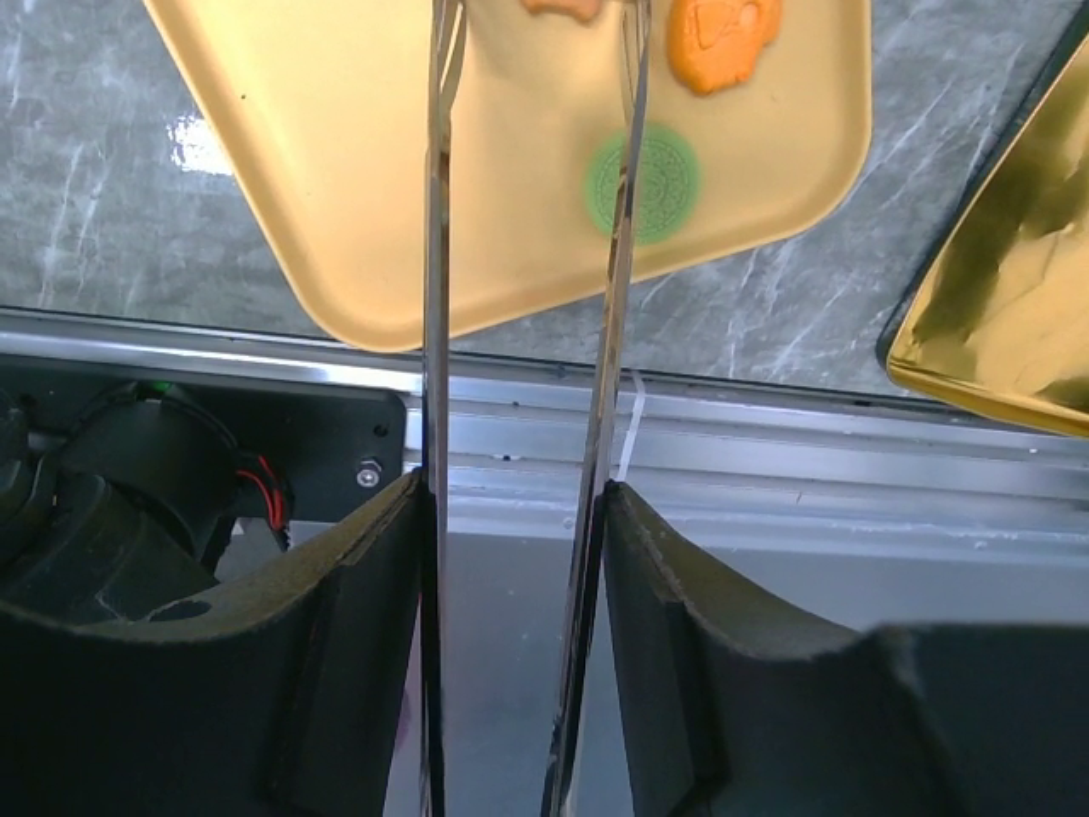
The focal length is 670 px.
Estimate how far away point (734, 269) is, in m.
0.278
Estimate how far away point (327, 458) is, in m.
0.299
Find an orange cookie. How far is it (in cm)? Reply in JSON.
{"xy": [717, 38], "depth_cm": 21.4}
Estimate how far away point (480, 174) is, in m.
0.245
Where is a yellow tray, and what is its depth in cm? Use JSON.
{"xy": [312, 89], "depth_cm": 22.5}
